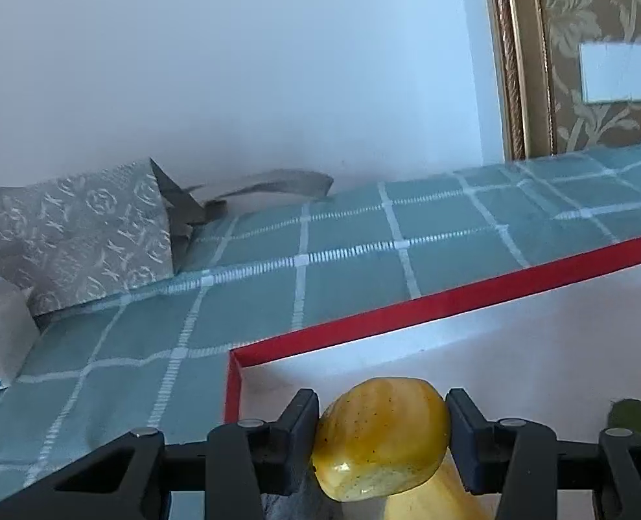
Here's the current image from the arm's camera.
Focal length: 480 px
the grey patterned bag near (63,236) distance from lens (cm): 45
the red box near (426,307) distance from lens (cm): 28
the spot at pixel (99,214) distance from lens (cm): 44
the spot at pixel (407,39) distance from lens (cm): 65
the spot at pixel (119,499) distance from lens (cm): 7
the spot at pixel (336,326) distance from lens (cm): 28
